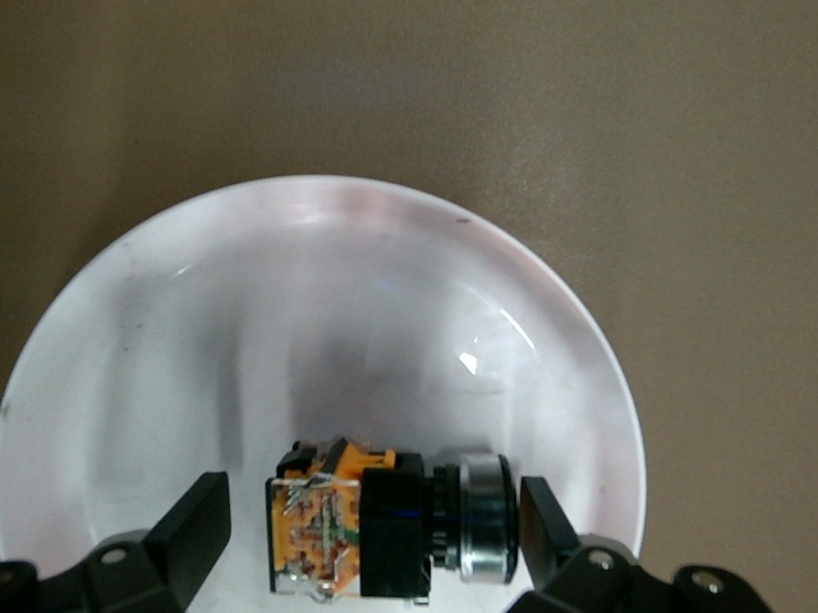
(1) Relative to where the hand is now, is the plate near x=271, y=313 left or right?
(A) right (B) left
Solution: B
